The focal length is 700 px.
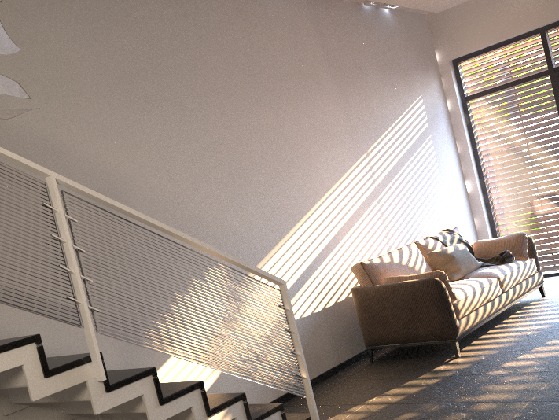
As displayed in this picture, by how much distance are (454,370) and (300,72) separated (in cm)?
307

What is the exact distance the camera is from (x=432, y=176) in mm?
8319

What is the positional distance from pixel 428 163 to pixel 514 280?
202 cm

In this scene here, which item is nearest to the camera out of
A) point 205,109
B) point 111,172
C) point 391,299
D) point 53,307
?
point 53,307

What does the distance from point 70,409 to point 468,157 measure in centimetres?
639

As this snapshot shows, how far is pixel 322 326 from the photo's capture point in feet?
20.2

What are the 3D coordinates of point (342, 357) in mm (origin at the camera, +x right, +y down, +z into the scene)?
(573, 1342, 6278)

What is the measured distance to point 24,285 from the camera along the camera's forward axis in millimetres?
3032

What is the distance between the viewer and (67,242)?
127 inches

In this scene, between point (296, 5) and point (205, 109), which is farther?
point (296, 5)

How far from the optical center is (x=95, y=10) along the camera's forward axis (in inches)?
193

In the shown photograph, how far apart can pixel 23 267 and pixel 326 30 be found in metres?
4.86

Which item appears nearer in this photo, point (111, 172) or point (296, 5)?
point (111, 172)

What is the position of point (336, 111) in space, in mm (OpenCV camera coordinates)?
(568, -975, 7004)

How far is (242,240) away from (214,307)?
5.67 ft

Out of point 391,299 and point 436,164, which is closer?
point 391,299

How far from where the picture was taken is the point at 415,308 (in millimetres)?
5824

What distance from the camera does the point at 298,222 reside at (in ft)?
20.3

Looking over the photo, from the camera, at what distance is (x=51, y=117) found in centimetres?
444

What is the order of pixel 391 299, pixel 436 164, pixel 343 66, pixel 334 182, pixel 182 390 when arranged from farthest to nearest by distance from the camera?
pixel 436 164, pixel 343 66, pixel 334 182, pixel 391 299, pixel 182 390

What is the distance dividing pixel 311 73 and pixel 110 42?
93.8 inches

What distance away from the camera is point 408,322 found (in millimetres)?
5883

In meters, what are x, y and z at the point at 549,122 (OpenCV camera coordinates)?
(3.20, -1.04, 8.44)
